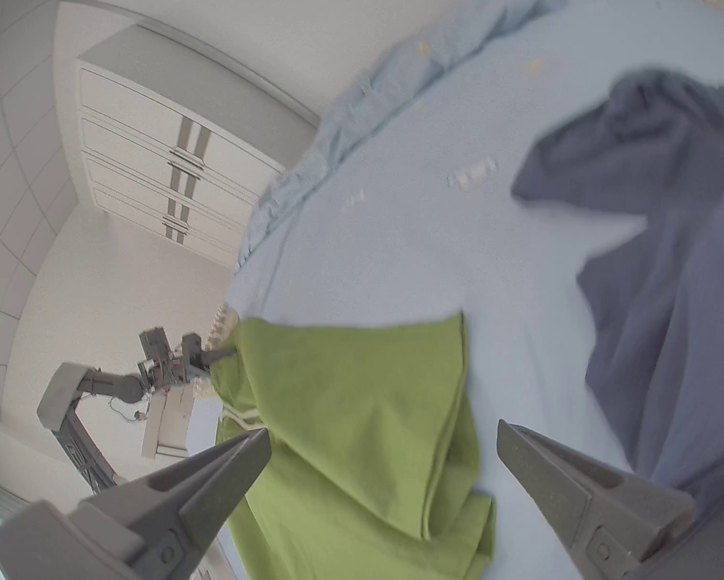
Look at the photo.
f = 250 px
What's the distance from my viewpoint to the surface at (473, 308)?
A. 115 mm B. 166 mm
B

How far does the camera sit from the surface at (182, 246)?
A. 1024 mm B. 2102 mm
B

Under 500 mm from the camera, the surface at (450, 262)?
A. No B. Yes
B

